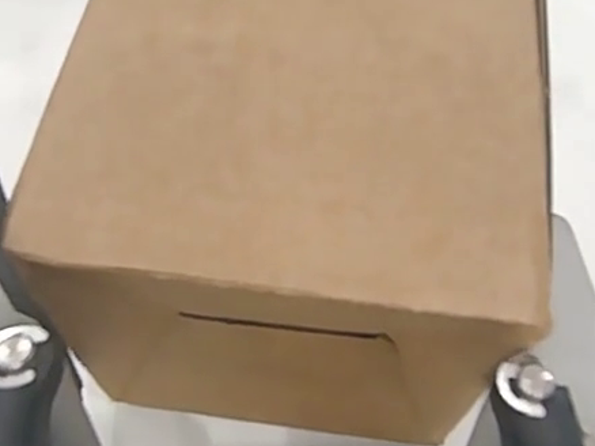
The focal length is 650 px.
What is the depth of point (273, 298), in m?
0.090
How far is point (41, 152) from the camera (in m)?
0.098
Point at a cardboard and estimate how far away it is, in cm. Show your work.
Location: (284, 203)
Endpoints: (41, 123), (549, 189)
Size in the image = sqrt((549 - 41)^2 + (189 - 123)^2) = 512 px
Physical size ≈ 7.8 cm
Distance = focal length * physical size / size in the image = 650 * 7.8 / 512 = 9.9 cm
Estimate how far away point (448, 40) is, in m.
0.109
